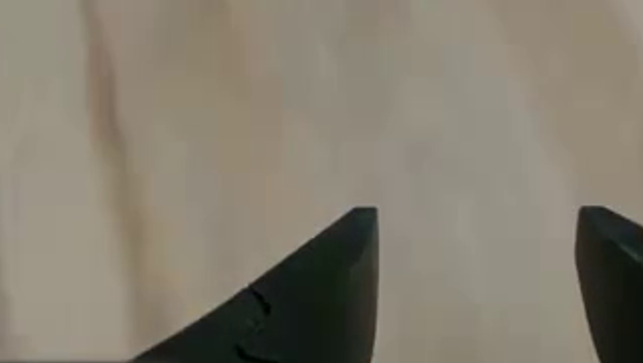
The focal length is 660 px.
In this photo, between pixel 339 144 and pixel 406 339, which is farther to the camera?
pixel 339 144

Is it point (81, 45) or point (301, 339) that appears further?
point (81, 45)

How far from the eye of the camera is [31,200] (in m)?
0.240

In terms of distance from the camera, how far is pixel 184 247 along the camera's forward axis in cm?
22.7

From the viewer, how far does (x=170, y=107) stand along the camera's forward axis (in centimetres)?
24.1

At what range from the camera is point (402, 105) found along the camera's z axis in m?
0.228

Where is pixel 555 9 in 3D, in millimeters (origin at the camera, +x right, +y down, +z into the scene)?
(87, -64, 229)

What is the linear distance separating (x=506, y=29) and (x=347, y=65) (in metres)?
0.060

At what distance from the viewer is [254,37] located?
0.800 ft

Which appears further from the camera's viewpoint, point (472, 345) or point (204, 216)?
point (204, 216)

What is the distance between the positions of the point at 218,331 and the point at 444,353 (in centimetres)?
15.0

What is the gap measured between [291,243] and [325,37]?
0.250ft

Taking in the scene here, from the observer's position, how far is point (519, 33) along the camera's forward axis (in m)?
0.229

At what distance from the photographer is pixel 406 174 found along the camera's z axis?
22.1 centimetres

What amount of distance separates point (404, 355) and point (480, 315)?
27mm

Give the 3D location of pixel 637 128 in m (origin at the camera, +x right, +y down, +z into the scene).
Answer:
(0.110, -0.018, 0.213)

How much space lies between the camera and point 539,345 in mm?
200

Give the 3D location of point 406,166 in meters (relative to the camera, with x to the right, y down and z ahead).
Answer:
(0.029, -0.005, 0.222)

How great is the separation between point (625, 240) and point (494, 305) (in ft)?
0.410

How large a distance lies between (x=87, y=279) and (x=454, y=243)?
121mm

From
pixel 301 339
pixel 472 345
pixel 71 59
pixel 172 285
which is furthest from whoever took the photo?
pixel 71 59

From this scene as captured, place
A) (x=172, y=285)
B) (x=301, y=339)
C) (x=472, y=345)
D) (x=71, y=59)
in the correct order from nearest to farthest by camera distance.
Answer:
1. (x=301, y=339)
2. (x=472, y=345)
3. (x=172, y=285)
4. (x=71, y=59)

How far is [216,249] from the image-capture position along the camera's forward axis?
0.737ft
